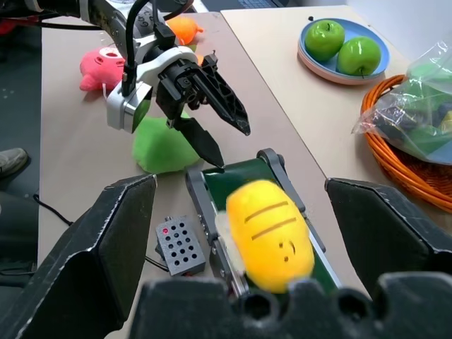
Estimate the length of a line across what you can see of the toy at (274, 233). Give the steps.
Real span ≈ 6.9 cm
Endpoints: (237, 249), (305, 221)
Apparent span = √((305 − 237)² + (249 − 221)²) = 74 px
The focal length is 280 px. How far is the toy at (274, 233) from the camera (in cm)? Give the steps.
Depth = focal length × real span / apparent span = 280 × 6.9 / 74 = 26.1 cm
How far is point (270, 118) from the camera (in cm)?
47.5
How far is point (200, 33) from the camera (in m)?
0.603
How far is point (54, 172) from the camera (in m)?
0.360
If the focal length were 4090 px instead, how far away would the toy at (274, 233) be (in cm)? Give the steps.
Depth = focal length × real span / apparent span = 4090 × 6.9 / 74 = 381.4 cm
